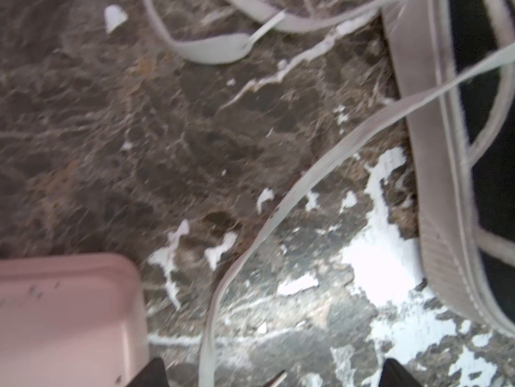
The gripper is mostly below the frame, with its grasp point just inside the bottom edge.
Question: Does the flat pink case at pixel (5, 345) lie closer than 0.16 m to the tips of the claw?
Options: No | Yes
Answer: Yes

